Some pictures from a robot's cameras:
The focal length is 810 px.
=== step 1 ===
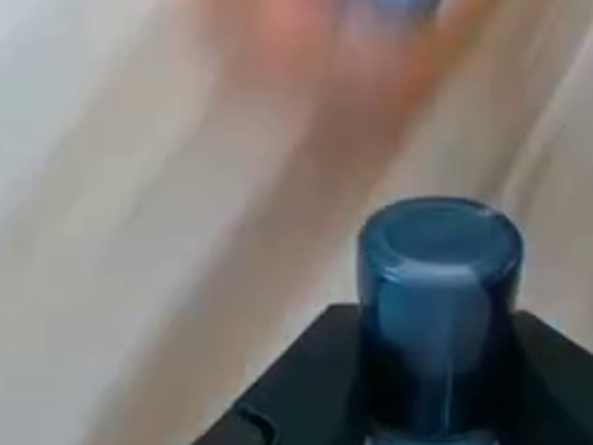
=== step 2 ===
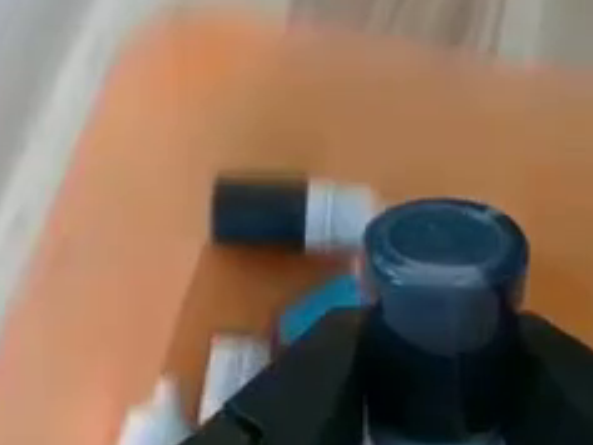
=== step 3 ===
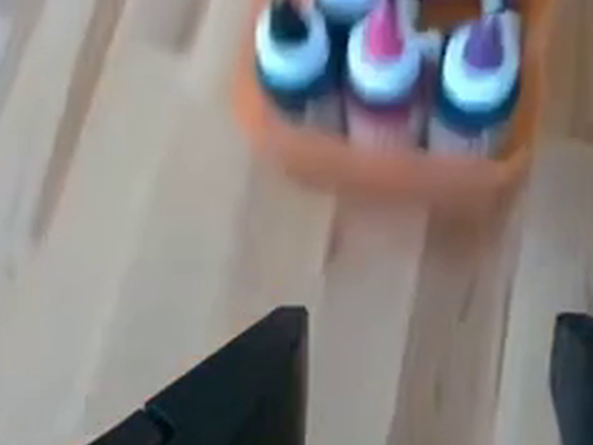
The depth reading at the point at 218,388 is 3.2 inches.
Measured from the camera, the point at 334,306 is 14.6 inches away.
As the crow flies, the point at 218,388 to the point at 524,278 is 12.0 inches.
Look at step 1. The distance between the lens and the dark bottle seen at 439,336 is 3.4 inches.
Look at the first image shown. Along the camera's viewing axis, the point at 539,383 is 3.3 inches out.
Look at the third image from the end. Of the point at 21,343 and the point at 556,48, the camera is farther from the point at 556,48.
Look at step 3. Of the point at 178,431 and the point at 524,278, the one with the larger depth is the point at 524,278.
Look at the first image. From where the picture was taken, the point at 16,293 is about 12.1 inches away.
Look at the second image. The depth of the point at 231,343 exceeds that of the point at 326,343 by 3.7 inches.
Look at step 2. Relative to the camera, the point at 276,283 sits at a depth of 8.3 inches.
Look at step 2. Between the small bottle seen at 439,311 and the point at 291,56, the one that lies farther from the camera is the point at 291,56.
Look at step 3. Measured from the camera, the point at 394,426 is 13.8 inches away.
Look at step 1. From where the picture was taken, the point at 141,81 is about 13.9 inches away.
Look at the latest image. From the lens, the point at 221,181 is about 15.7 inches away.
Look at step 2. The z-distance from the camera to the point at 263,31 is 9.7 inches.
